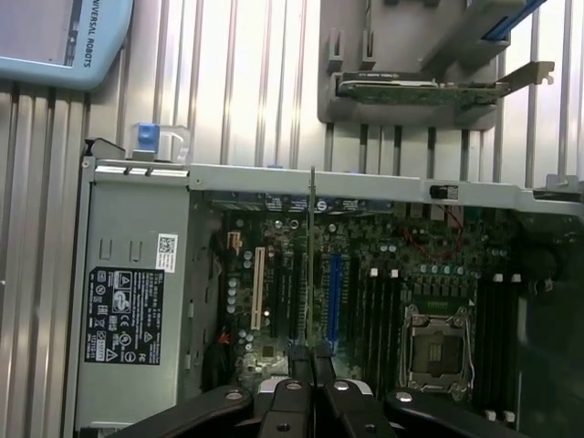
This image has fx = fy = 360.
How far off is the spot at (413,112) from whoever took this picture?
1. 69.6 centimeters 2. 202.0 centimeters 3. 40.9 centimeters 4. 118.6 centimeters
3

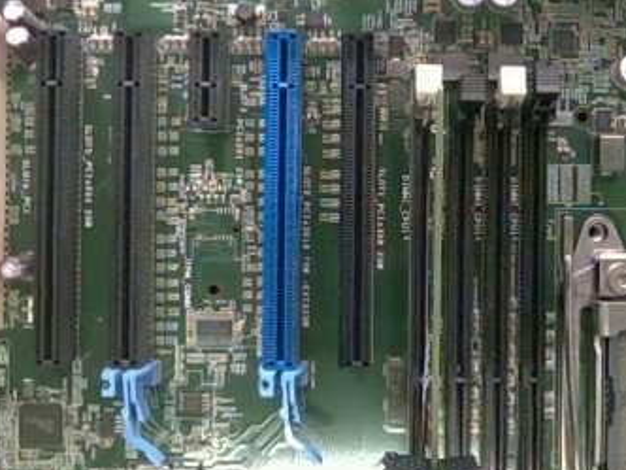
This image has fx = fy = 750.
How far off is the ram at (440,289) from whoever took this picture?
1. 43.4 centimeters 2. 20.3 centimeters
2

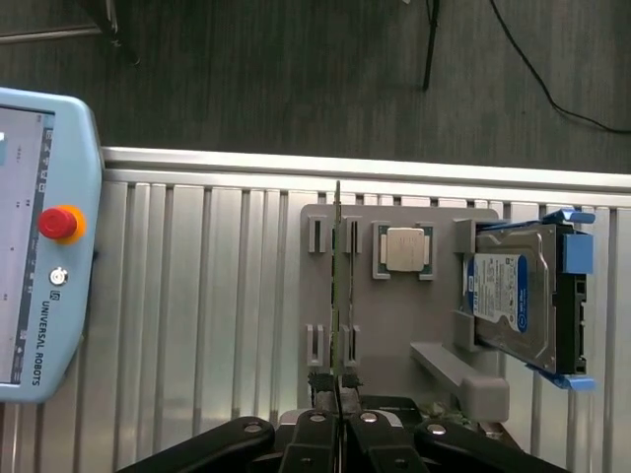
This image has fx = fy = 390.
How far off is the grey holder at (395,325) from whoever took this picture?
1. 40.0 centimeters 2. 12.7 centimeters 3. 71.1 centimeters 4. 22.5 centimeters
1

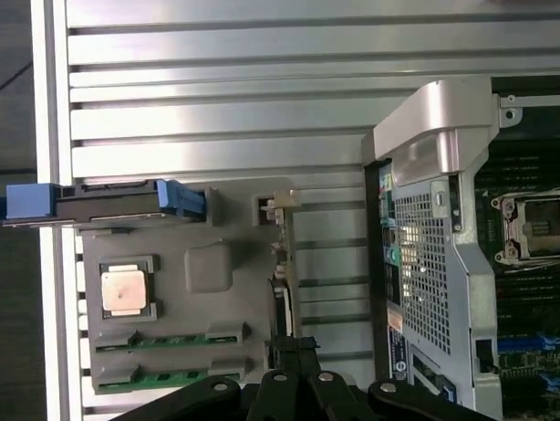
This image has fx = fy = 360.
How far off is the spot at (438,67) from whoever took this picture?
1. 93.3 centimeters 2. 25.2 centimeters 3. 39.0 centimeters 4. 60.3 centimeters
3

